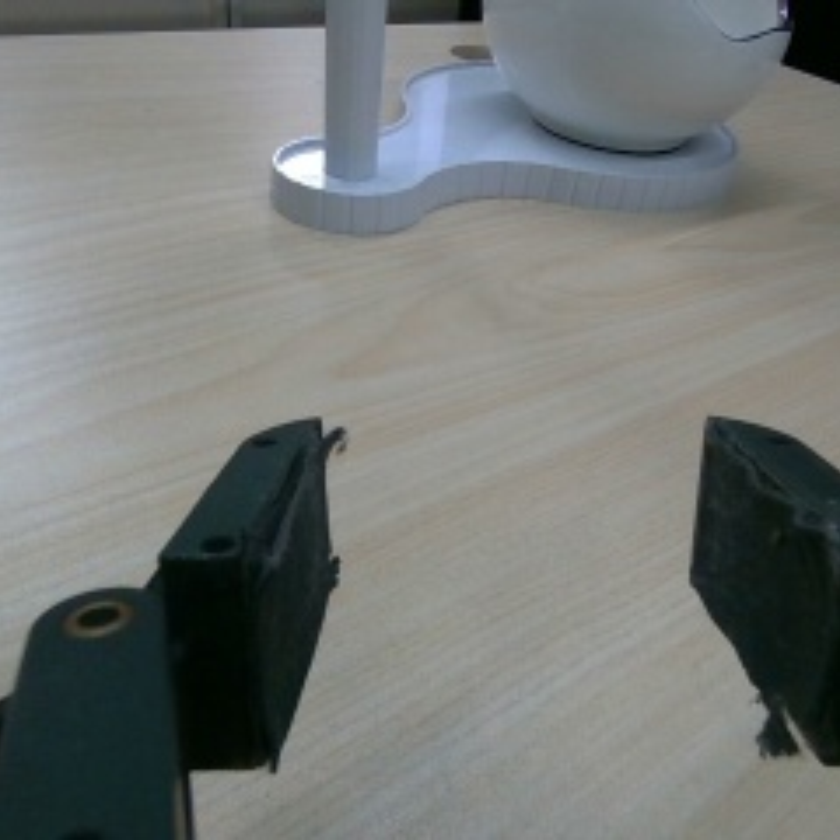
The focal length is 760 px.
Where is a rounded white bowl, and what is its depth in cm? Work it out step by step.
Location: (631, 71)
Opposite edges: (505, 75), (768, 75)
Apparent size = 768 − 505 = 263 px
True size ≈ 11.0 cm
Distance from the camera = focal length × true size / apparent size = 760 × 11.0 / 263 = 31.8 cm
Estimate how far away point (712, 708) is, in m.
0.143
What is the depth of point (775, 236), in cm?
32.6
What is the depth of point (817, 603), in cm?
7.2
